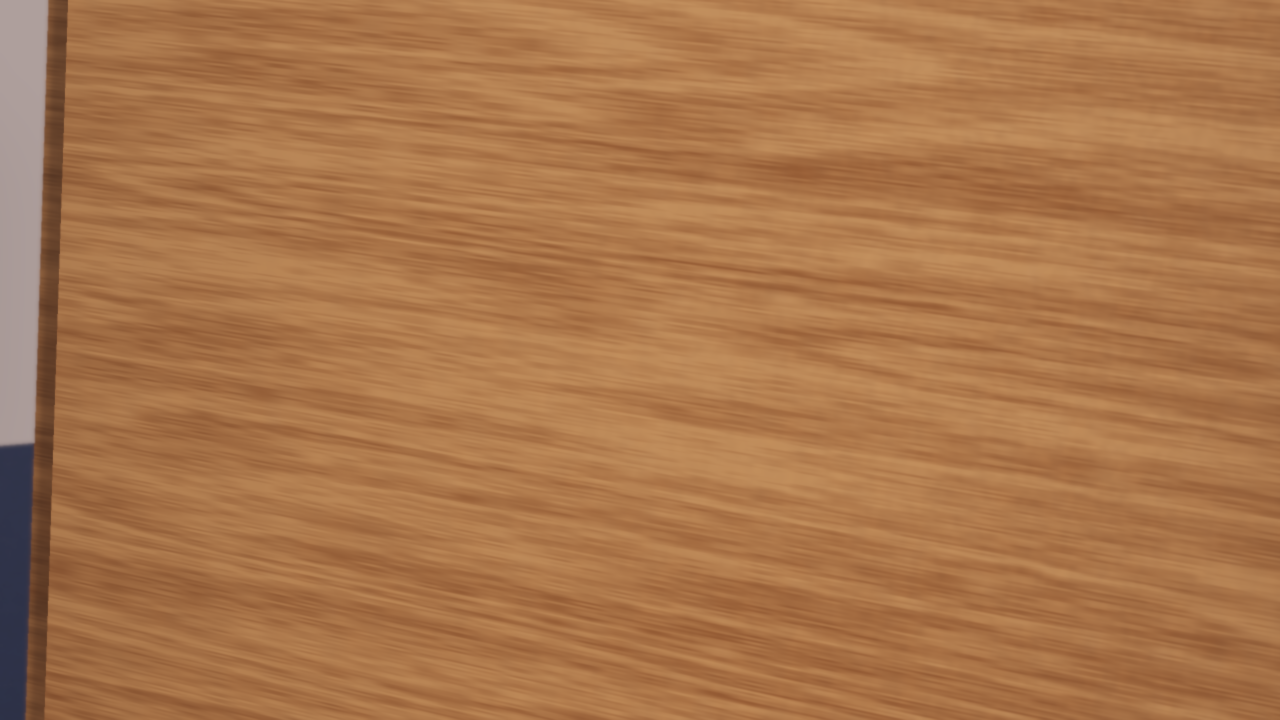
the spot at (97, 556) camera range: 383mm
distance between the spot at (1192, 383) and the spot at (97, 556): 190mm
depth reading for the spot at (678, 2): 327mm
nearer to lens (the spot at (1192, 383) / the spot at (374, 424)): the spot at (1192, 383)
